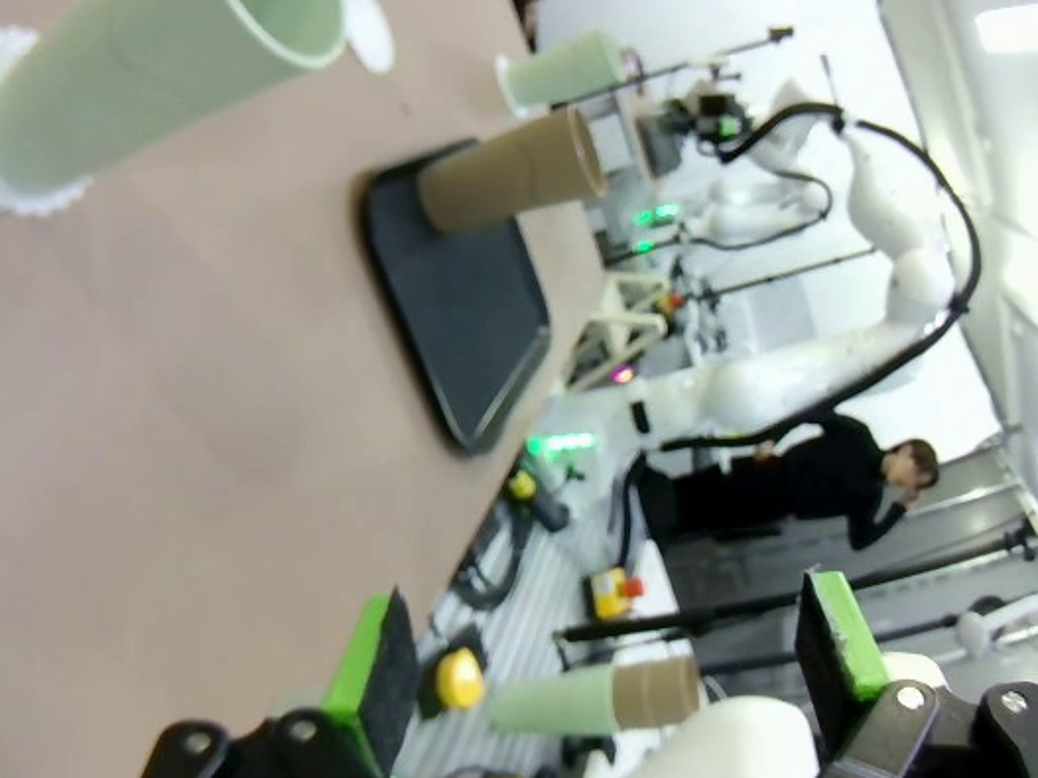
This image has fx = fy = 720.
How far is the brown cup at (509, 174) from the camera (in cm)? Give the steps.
True size: about 6.8 cm
Edge pixels: (500, 136), (518, 211)
Size in the image = sqrt((518 - 500)^2 + (211 - 136)^2) = 77 px
Depth = focal length * true size / size in the image = 720 * 6.8 / 77 = 63.6 cm
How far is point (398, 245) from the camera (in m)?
0.59
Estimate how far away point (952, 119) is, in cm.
327.1
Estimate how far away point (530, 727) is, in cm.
80.3
